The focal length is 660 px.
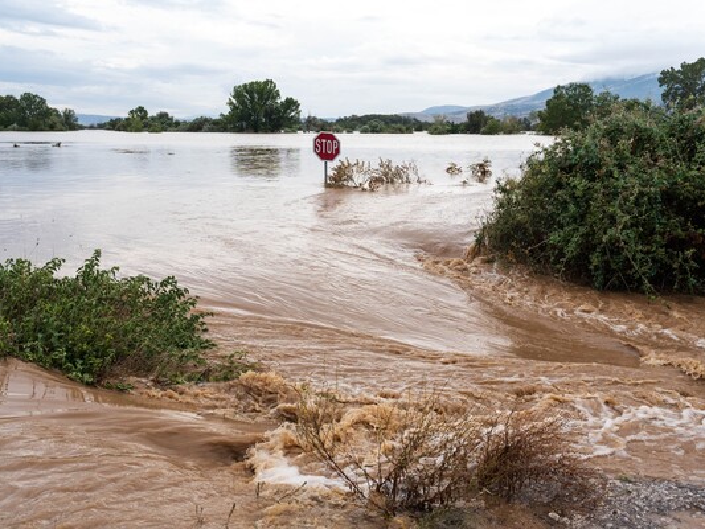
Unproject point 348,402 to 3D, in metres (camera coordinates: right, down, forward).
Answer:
(-0.03, 1.05, 5.06)

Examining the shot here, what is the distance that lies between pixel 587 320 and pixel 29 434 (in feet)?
20.9

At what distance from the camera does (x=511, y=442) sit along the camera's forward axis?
135 inches

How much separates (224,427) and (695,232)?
6.95m

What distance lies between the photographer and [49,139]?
4509cm

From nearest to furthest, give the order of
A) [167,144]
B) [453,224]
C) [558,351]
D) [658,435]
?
[658,435]
[558,351]
[453,224]
[167,144]

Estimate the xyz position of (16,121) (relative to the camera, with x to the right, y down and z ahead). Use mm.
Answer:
(-30411, -12990, 60246)

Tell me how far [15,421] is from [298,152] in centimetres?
3185

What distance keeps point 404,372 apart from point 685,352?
3185mm

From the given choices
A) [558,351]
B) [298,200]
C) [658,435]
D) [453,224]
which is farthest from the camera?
[298,200]

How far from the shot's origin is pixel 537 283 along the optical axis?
30.8ft

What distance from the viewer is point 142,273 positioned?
9.13m

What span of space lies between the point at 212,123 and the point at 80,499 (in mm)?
70606

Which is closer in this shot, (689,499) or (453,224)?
(689,499)

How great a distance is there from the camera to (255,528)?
298 centimetres

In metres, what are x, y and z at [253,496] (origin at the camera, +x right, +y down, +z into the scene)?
(-0.50, 1.17, 3.34)

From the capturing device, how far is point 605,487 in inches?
140

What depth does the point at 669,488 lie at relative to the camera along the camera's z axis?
363 centimetres

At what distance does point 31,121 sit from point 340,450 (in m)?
64.3

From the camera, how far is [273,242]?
11.7 m

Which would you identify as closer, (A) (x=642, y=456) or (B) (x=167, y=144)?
(A) (x=642, y=456)

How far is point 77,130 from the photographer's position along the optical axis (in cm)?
6933

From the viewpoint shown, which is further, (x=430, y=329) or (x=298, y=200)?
(x=298, y=200)
